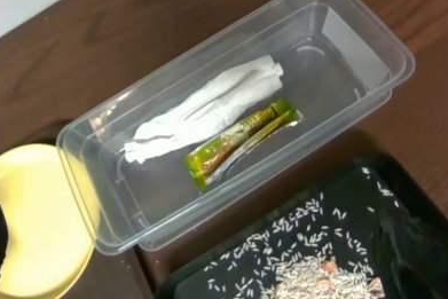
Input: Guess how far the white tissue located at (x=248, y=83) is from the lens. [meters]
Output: Close to 0.419 m.
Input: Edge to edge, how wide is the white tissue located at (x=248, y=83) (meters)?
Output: Best guess: 0.054 m.
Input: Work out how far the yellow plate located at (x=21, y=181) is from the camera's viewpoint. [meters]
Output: About 0.467 m.
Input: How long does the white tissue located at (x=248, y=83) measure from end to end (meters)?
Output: About 0.200 m, I think.
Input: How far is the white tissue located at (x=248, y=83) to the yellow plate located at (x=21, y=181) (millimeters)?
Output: The distance is about 307 mm.
